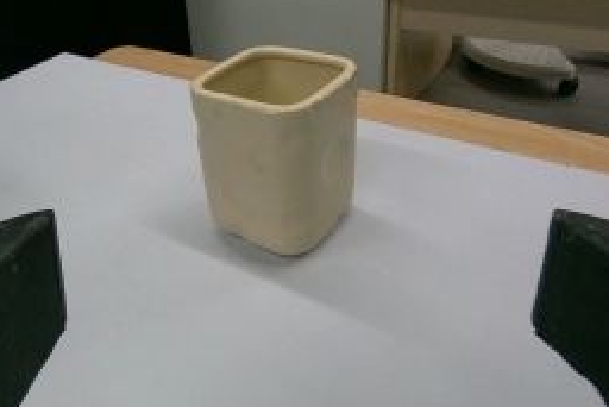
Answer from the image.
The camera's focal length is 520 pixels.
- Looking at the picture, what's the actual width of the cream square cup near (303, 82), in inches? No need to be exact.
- 4 in.
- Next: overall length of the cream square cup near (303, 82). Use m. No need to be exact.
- 0.13 m.
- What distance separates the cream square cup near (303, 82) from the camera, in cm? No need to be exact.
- 34 cm.
